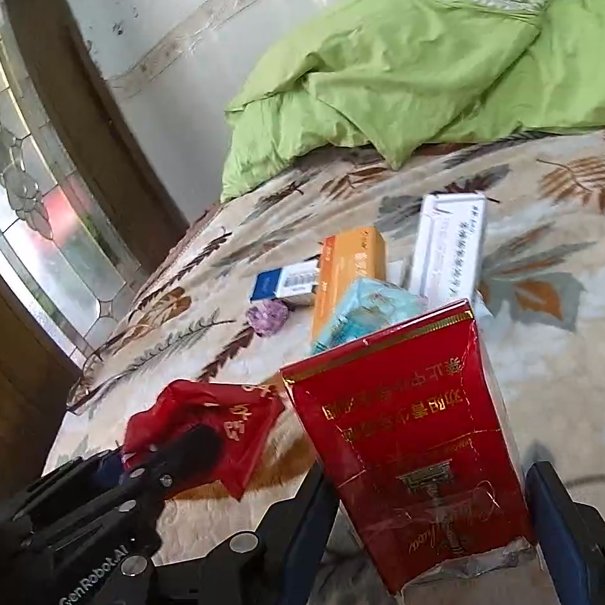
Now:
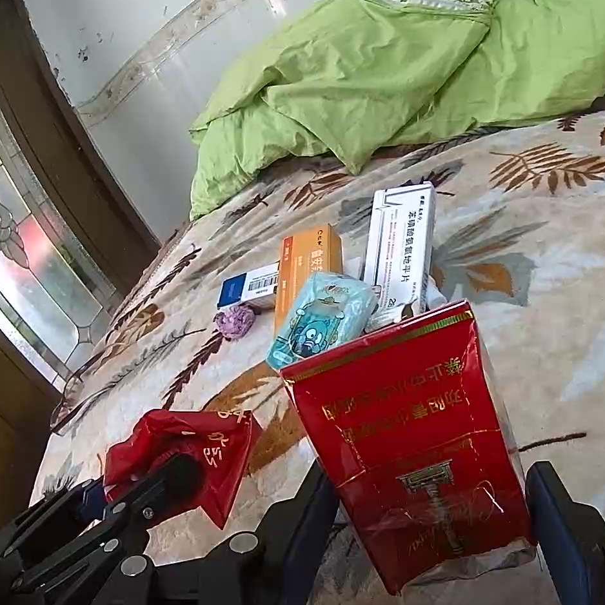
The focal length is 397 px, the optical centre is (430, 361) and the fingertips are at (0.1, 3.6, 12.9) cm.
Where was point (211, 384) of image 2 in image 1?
[240, 381]
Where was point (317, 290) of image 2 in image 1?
[361, 297]
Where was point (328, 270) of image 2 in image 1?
[373, 276]
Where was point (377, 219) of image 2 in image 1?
[426, 226]
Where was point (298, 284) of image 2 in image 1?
[341, 287]
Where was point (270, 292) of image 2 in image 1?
[307, 291]
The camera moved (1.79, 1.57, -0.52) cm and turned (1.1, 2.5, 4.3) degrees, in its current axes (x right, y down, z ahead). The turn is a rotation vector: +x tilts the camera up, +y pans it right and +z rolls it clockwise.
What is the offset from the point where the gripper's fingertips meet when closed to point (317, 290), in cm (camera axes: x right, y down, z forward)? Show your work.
In image 1: (361, 297)
Lens distortion: too large to triangulate
Depth by eye ≈ 26.5 cm
Right of the camera ≈ -7.9 cm
Down from the camera ≈ -4.9 cm
Offset = (right, down, depth) − fingertips = (-7.9, -4.9, 26.5) − (0.1, 3.6, 12.9) = (-8.0, -8.5, 13.6) cm
Between the fingers? no
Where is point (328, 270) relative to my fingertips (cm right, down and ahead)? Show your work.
In image 1: (373, 276)
Lens distortion: too large to triangulate
Depth by eye ≈ 29.0 cm
Right of the camera ≈ -7.8 cm
Down from the camera ≈ -6.9 cm
Offset = (right, down, depth) − fingertips = (-7.8, -6.9, 29.0) − (0.1, 3.6, 12.9) = (-7.9, -10.5, 16.1) cm
Between the fingers? no
